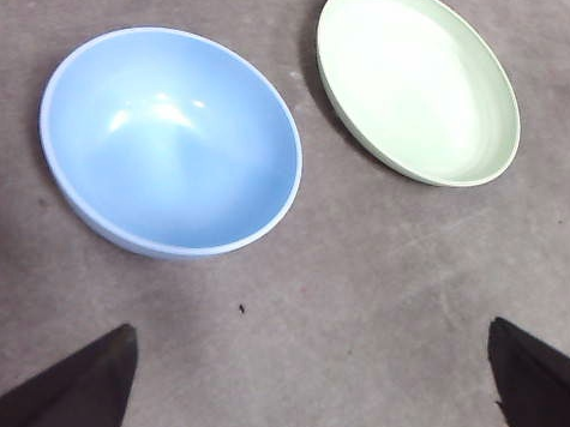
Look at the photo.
In this picture, the blue bowl seen at (x=171, y=144) is positioned, with respect to the green plate seen at (x=414, y=79), to the left.
Toward the blue bowl seen at (x=171, y=144), the green plate seen at (x=414, y=79) must move in the image in this vertical direction: down.
